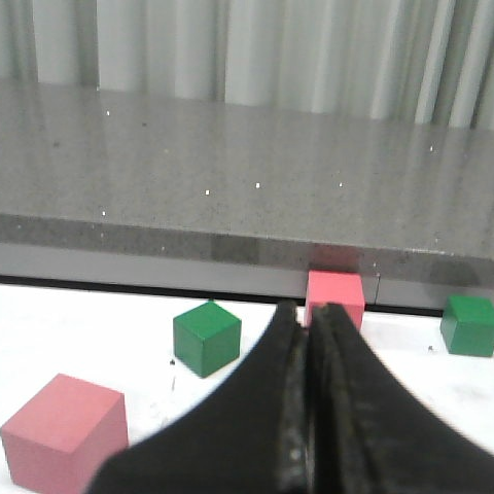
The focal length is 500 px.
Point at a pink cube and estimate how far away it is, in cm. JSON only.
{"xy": [331, 287], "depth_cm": 54.9}
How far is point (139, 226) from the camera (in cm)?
56.5
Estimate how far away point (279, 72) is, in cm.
113.5
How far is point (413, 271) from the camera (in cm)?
59.0
